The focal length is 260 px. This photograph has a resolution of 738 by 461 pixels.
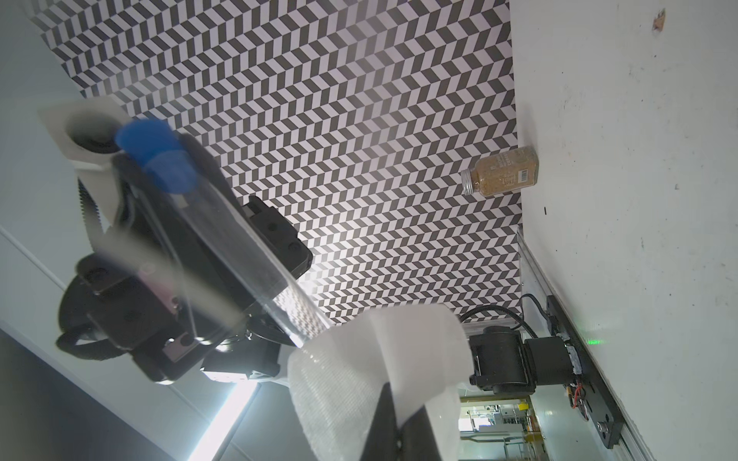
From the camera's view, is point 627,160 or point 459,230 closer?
point 627,160

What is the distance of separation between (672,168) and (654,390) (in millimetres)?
181

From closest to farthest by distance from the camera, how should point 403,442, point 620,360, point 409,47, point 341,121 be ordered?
point 403,442 < point 620,360 < point 409,47 < point 341,121

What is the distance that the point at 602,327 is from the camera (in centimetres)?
29.0

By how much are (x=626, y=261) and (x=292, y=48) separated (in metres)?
0.606

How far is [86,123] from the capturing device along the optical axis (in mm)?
145

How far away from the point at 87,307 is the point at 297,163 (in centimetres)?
53.8

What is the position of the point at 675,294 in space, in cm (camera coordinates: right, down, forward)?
(19.6, 3.4, 17.5)

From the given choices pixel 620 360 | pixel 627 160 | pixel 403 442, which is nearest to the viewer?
pixel 403 442

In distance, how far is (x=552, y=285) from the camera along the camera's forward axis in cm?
44.4

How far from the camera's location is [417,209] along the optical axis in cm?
64.3

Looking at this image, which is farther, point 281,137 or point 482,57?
point 281,137

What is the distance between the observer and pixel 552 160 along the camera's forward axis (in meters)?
0.340

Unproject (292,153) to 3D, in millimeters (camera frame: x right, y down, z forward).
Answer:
(-225, -195, 608)

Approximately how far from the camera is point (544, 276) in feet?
1.560

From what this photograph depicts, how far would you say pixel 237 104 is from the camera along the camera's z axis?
56.9cm

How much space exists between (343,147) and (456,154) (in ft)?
0.828

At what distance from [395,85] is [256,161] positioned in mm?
375

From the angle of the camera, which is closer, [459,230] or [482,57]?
[482,57]

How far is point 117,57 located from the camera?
55.4 centimetres

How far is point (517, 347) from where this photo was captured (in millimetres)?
374

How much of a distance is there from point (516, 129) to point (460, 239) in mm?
266

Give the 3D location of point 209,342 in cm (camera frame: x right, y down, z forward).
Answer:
(-9.2, 4.9, 13.2)
